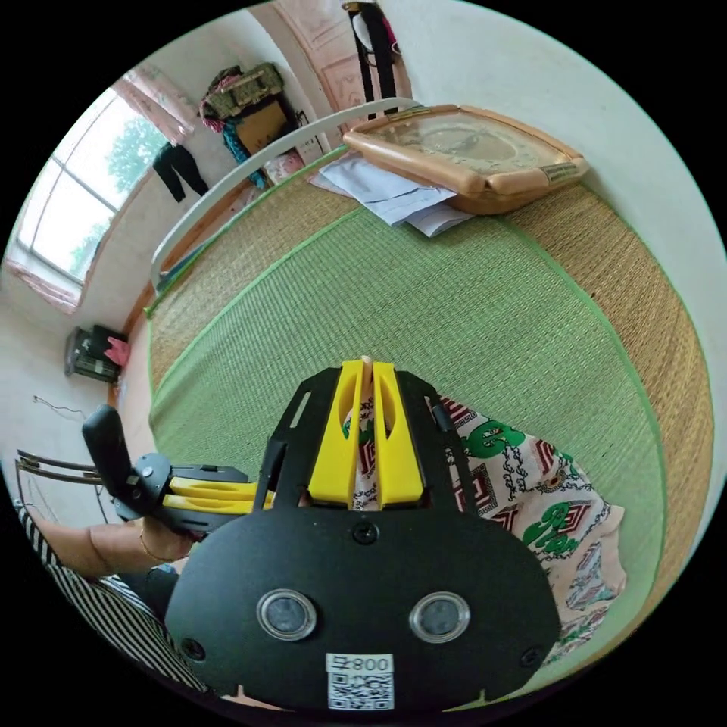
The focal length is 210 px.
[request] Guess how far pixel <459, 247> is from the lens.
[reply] 23 cm
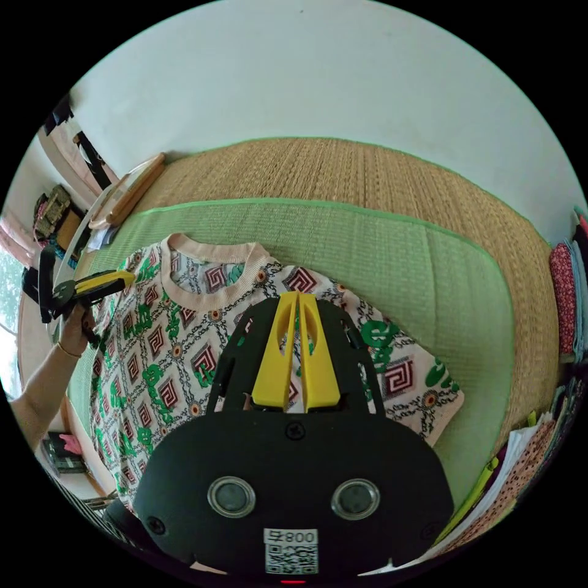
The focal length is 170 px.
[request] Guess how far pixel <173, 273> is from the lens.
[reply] 27 cm
